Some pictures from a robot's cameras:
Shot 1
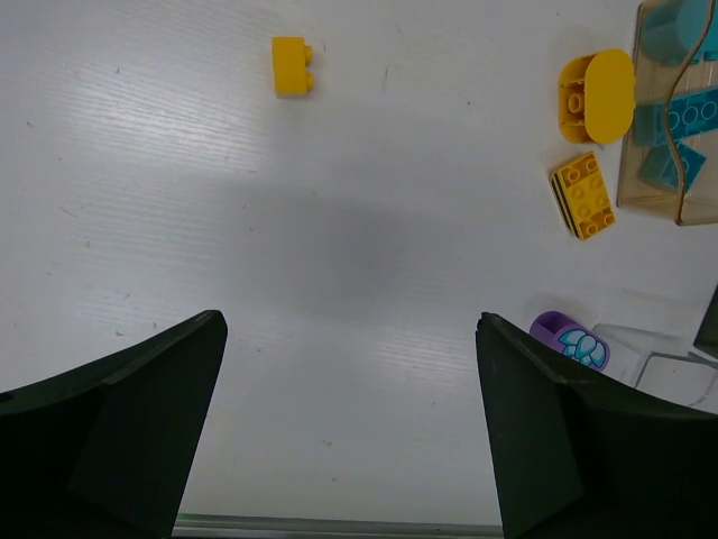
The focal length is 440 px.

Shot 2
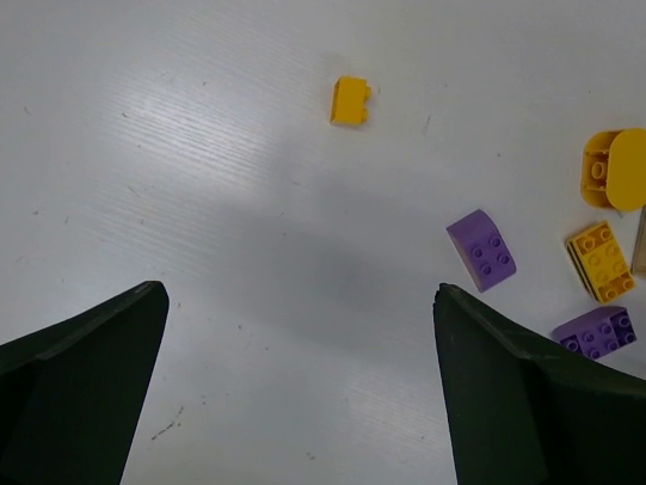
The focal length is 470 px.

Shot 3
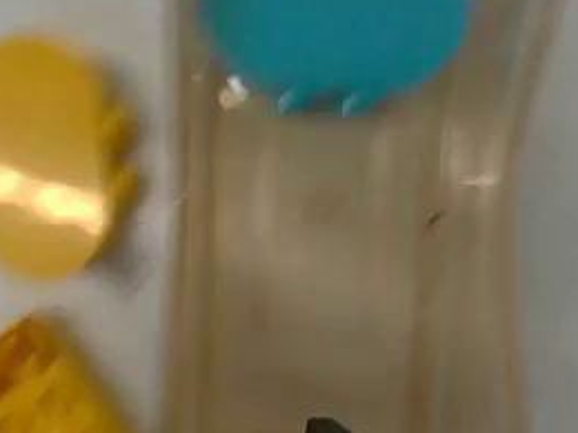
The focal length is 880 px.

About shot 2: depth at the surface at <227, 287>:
37.2 centimeters.
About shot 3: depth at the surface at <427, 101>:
25.0 centimeters.
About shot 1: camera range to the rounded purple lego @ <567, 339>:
35.9 centimeters.
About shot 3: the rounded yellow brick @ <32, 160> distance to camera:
21.8 centimeters.
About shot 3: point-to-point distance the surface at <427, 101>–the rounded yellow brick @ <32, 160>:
10.8 centimeters.
